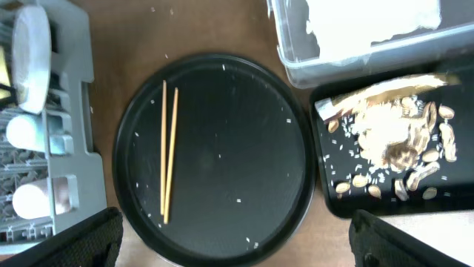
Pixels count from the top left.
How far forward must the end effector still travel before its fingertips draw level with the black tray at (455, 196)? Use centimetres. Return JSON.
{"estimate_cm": 17.9}

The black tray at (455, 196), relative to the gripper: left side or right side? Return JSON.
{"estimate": "right"}

